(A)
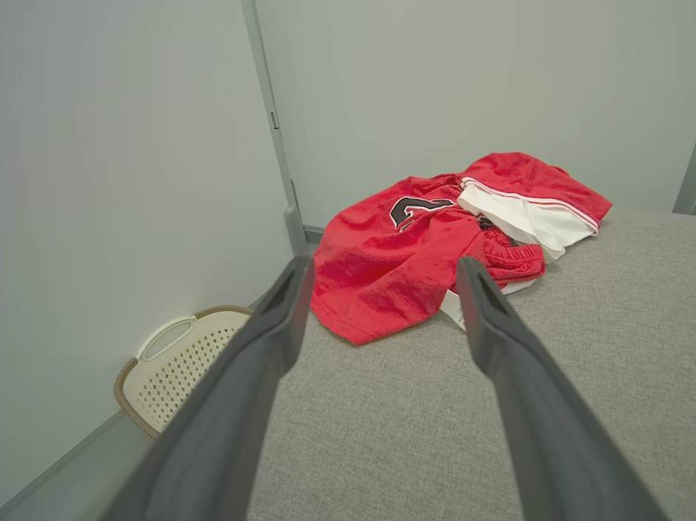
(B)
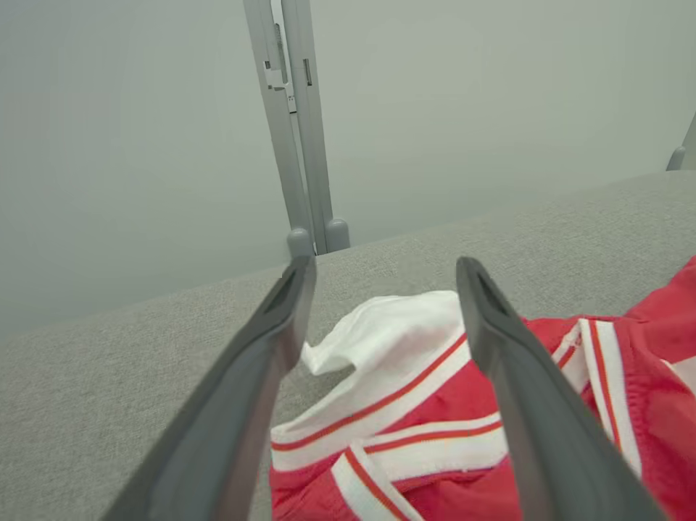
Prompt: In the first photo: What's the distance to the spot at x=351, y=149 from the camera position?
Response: Roughly 36.0 inches from the viewpoint.

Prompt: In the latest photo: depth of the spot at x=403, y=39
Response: The depth is 19.6 inches.

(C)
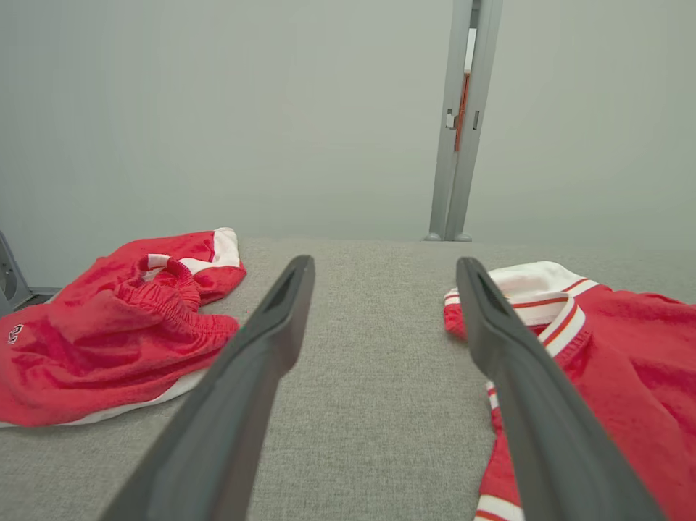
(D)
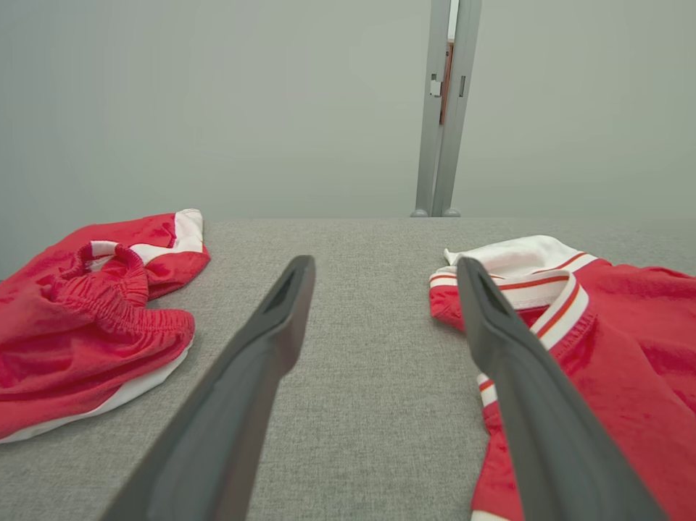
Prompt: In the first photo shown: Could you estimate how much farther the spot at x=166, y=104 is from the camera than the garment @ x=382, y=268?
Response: Roughly 9.3 inches.

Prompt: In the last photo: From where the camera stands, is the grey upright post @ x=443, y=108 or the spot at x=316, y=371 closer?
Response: The spot at x=316, y=371 is nearer.

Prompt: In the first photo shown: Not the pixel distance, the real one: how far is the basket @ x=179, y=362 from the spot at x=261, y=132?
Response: 18.8 inches

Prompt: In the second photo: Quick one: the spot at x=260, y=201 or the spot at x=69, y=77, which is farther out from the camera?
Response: The spot at x=260, y=201 is the more distant one.

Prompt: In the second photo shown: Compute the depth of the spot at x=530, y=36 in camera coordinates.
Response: It's 21.6 inches away.

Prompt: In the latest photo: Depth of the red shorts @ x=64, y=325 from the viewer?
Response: I'd say 7.7 inches.

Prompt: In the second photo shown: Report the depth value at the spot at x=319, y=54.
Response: I'd say 19.0 inches.

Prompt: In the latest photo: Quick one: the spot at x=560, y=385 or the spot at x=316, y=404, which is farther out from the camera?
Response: The more distant is the spot at x=316, y=404.

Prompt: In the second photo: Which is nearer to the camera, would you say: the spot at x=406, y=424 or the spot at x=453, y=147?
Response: It's the spot at x=406, y=424.

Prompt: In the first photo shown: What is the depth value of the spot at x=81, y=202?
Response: Looks like 19.7 inches.

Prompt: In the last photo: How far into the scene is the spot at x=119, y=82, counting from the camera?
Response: Somewhere near 23.8 inches.

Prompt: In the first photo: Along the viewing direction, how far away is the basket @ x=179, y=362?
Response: I'd estimate 26.7 inches.

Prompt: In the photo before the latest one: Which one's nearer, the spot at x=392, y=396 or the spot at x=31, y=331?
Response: The nearer one is the spot at x=392, y=396.

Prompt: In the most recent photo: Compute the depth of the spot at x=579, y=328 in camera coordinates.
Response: Looks like 7.2 inches.

